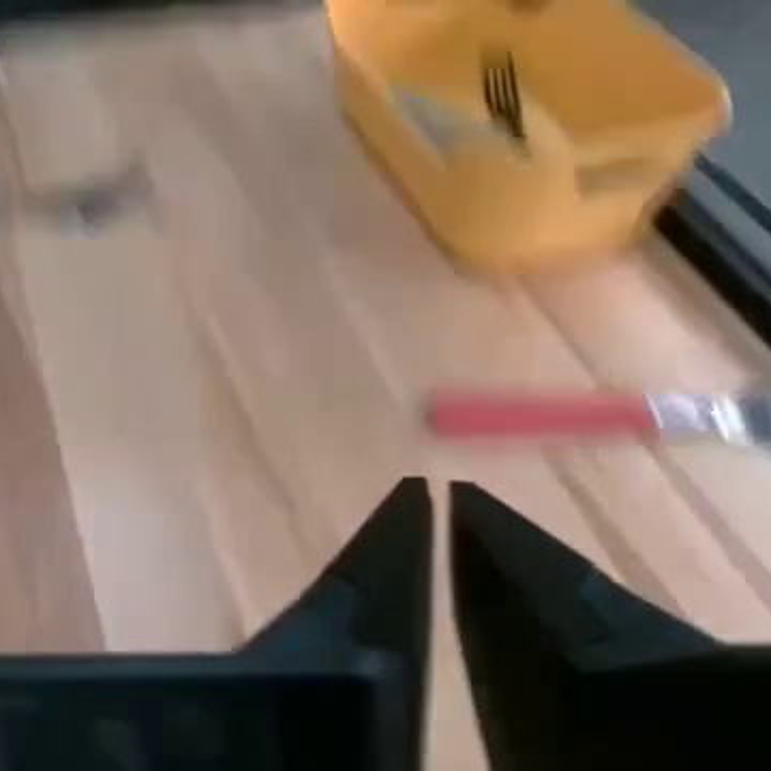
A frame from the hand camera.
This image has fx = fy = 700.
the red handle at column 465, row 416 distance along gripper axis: 0.172 m
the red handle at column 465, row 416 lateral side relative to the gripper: right
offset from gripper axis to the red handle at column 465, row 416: 0.024 m to the right; 0.058 m down
